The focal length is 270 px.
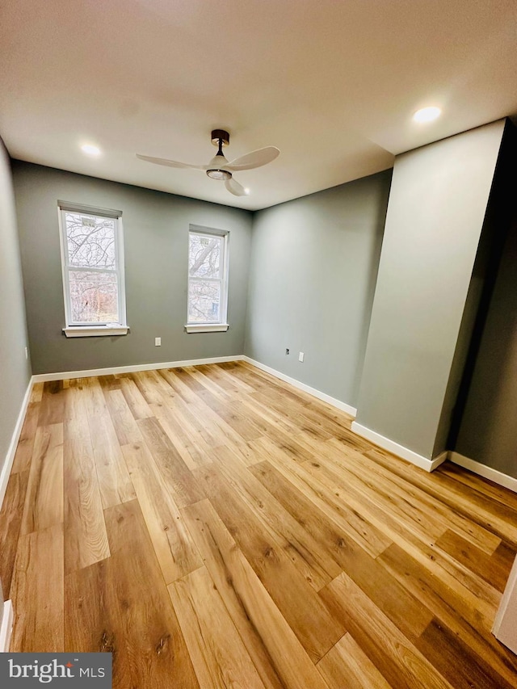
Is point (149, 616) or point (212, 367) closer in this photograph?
point (149, 616)

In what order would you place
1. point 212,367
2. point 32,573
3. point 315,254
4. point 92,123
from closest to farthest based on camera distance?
point 32,573 → point 92,123 → point 315,254 → point 212,367

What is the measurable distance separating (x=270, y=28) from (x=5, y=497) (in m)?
2.83

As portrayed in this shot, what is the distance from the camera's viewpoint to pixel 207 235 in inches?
165

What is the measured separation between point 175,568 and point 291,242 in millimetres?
3569

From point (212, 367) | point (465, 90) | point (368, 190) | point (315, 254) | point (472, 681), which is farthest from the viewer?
point (212, 367)

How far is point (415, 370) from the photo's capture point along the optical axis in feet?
7.06

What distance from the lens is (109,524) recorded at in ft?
4.82

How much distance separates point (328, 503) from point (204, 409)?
5.11 feet

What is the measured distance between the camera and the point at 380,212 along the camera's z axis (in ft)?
8.64

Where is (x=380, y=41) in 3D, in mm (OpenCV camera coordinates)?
(557, -1378, 1219)

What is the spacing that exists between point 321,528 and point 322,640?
0.52 m

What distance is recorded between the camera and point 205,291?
14.3 ft

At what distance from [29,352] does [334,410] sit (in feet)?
11.9

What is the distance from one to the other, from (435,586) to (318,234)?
3.22 m

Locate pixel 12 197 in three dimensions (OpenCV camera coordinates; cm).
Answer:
(-246, -147, 268)

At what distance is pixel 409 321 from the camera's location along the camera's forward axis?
217cm

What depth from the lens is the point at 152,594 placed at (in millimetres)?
1144

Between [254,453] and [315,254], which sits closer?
[254,453]

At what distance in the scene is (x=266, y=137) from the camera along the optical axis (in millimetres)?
2107

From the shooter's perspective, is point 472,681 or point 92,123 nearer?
point 472,681

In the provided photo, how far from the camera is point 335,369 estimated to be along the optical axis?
317cm

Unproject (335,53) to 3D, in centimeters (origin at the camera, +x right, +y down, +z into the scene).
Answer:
(37, -141, 130)
